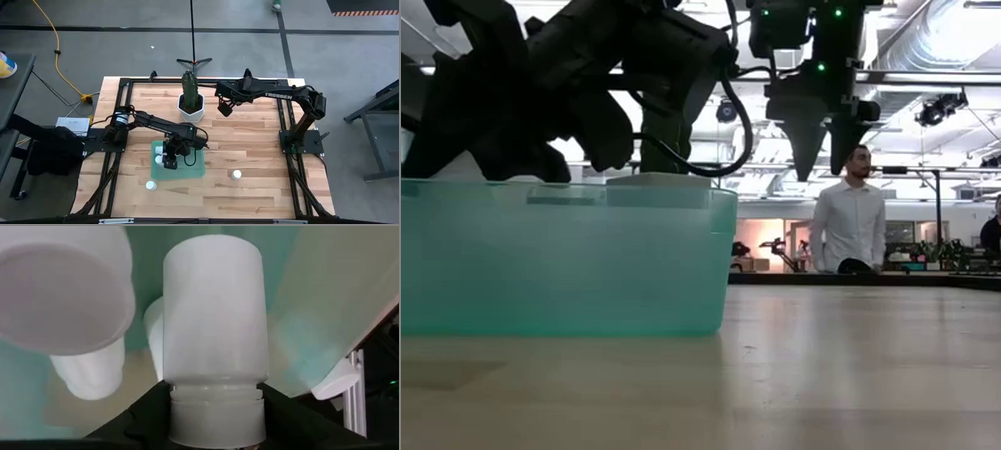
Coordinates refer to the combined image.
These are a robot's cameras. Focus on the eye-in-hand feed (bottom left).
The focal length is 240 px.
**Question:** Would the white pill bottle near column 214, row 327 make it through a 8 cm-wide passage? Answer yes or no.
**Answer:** yes

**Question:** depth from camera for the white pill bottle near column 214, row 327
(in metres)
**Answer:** around 0.084 m

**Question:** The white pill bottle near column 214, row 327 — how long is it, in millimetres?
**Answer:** around 76 mm

